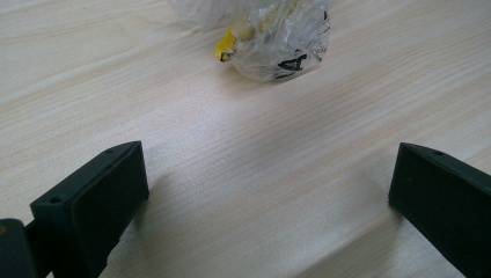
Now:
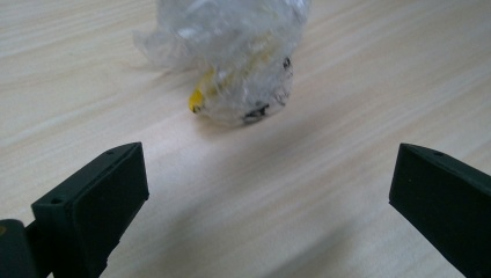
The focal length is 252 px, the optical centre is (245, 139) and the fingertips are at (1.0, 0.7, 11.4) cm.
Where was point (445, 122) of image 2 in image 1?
out of view
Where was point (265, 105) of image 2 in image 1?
[303, 56]
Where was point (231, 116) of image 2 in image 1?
[265, 65]
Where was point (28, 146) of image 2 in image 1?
[38, 99]
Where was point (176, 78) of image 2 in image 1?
[204, 35]
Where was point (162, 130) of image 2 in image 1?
[184, 85]
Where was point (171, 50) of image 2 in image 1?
[202, 2]
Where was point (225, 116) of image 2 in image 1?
[257, 65]
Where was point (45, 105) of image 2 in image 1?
[57, 59]
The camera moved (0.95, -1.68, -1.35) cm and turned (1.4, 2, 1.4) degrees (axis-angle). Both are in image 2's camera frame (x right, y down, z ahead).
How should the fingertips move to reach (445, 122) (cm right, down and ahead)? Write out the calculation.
Same point in image 1: out of view, so can't triangulate
Depth ≈ 13.6 cm
Right of the camera = (x - centre x) · depth / focal length = (445 - 245) · 13.6 / 252 = 10.8 cm
Down from the camera = (y - centre y) · depth / focal length = (122 - 139) · 13.6 / 252 = -0.9 cm
Offset = (right, down, depth) - fingertips = (10.8, -0.9, 13.6) - (1.0, 0.7, 11.4) = (9.8, -1.6, 2.2) cm
Between the fingers? no
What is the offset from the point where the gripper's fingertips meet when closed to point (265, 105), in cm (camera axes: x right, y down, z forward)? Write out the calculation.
Same point in image 1: (303, 56)
Lens distortion: small
Corrected for the turn = (303, 56) rotated by (-1.4, -2, -1.4) degrees = (291, 62)
Disparity in y = 62 - 105 = -43 px
Pixels from centre = 62 - 139 = -77 px
Depth = (focal length · move down - pixels from centre · move ahead) / disparity = (252 · (-1.68) - (-77) · (-1.35)) / (-43) = (-423.36 - 103.95) / (-43) = -527.31 / (-43) = 12.3 cm
Right of the camera = (x - centre x) · depth / focal length = (265 - 245) · 12.3 / 252 = 1.0 cm
Down from the camera = (y - centre y) · depth / focal length = (105 - 139) · 12.3 / 252 = -1.7 cm
Offset = (right, down, depth) - fingertips = (1.0, -1.7, 12.3) - (1.0, 0.7, 11.4) = (0.0, -2.4, 0.9) cm
Between the fingers? no
